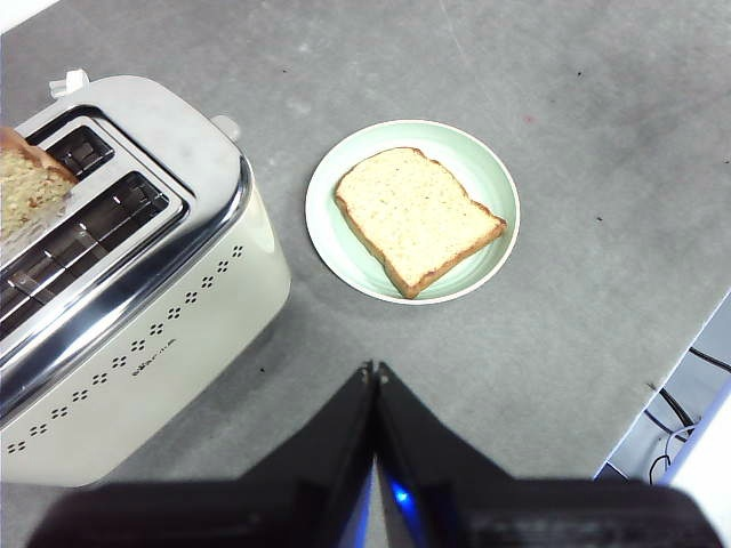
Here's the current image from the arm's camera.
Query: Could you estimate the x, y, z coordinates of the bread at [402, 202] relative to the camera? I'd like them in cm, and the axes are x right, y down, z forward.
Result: (2.8, -6.9, 49.7)
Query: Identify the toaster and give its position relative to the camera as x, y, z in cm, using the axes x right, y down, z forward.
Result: (-12.3, 0.1, 28.9)
